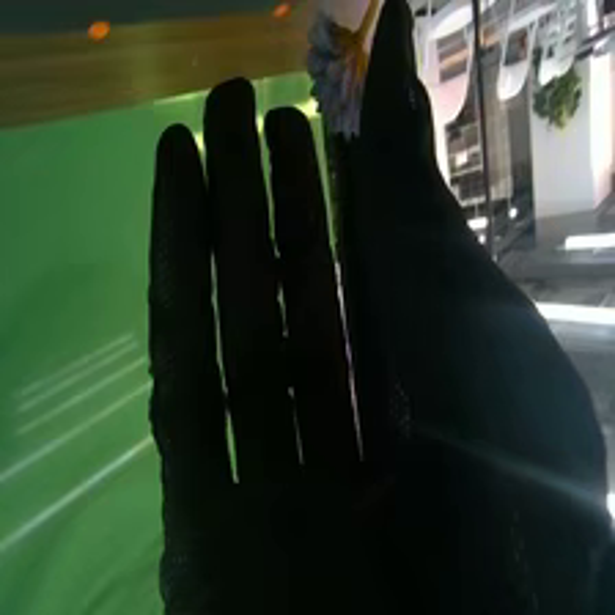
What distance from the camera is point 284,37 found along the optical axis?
1.116ft

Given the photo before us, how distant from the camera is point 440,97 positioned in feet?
7.723

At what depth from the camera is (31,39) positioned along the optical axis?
0.680 ft

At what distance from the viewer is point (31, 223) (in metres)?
0.313

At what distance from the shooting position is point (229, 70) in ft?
1.156

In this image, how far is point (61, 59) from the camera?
234 mm

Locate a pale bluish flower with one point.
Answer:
(333,70)

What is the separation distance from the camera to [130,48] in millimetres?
253
